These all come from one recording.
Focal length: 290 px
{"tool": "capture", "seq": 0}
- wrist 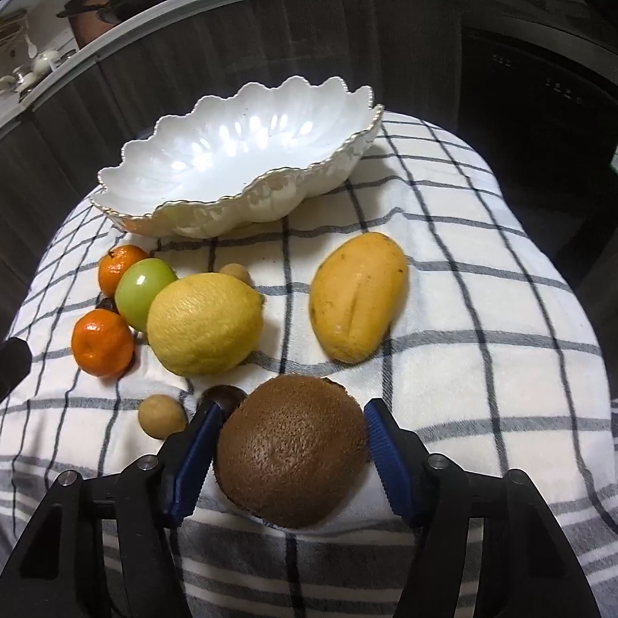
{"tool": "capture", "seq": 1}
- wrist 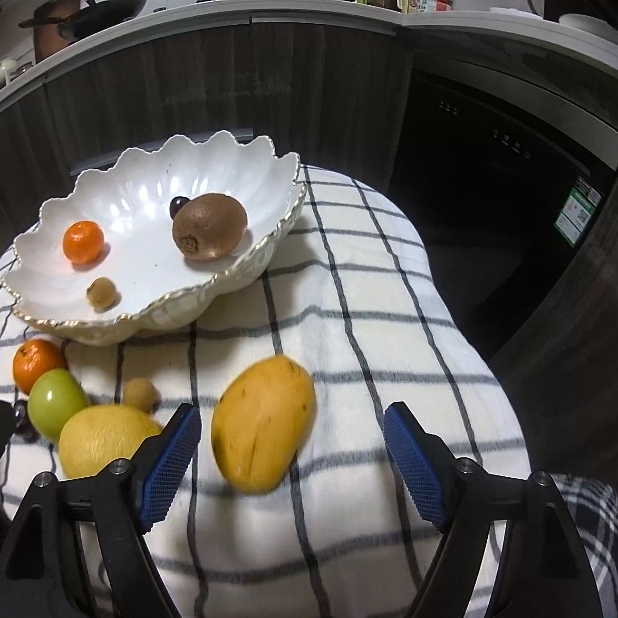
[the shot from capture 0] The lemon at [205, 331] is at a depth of 13.1 centimetres.
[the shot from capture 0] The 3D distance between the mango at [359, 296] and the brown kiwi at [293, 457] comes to 8.5 centimetres.
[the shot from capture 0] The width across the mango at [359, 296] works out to 4.8 centimetres.
